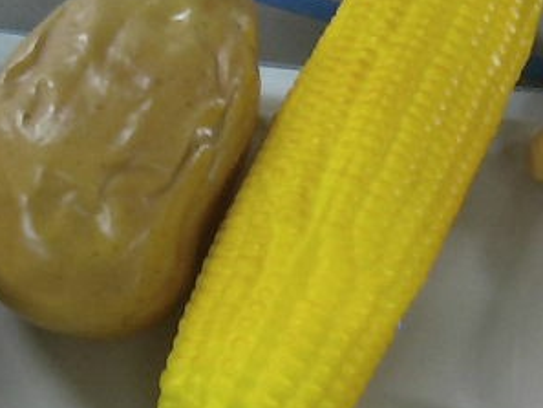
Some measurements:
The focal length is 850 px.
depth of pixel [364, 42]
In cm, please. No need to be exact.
20
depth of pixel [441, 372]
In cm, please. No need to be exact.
21
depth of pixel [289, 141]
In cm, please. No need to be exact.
19
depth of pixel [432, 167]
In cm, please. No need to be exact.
19
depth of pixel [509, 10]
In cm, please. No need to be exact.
21
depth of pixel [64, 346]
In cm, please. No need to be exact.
20
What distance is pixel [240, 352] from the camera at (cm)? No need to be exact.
17
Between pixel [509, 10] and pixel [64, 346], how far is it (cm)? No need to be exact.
14
